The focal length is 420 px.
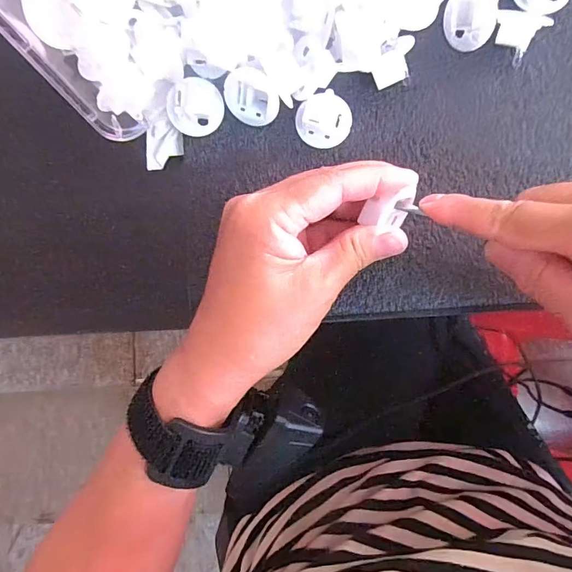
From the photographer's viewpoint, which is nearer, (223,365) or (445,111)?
(223,365)

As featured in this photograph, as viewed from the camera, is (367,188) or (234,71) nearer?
(367,188)

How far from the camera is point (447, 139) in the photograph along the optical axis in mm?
250

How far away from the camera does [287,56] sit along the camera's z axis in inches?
9.55

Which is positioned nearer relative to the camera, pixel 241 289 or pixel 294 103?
pixel 241 289

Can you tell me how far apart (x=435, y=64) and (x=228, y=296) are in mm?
190

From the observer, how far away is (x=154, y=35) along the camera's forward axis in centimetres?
23.3

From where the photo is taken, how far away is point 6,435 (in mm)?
1030

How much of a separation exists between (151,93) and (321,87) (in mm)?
100

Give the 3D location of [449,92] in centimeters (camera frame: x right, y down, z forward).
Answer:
(9.9, -11.7, 25.2)

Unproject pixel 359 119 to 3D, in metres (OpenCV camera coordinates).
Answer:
(0.044, -0.101, 0.253)

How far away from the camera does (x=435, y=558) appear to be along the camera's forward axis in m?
0.243

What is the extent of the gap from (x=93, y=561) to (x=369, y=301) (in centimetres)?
20.0

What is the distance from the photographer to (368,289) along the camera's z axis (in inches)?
9.53

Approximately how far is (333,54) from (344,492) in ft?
0.997

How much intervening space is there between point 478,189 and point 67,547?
0.979 feet

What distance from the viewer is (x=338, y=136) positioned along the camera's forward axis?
252 millimetres

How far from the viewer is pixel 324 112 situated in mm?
249

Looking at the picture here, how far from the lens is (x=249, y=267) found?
191mm

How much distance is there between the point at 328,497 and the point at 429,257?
8.10 inches

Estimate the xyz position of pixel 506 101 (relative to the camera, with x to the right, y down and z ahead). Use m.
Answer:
(0.130, -0.109, 0.248)
